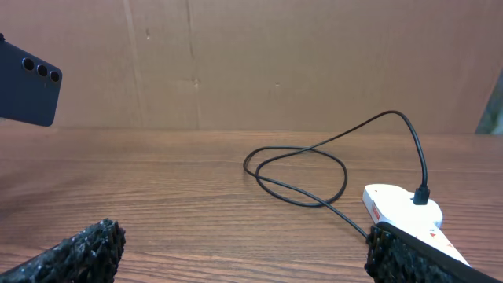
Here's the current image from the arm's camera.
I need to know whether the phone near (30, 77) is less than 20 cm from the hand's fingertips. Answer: No.
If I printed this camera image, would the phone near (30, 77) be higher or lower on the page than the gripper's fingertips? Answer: Higher.
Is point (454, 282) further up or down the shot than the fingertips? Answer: Down.
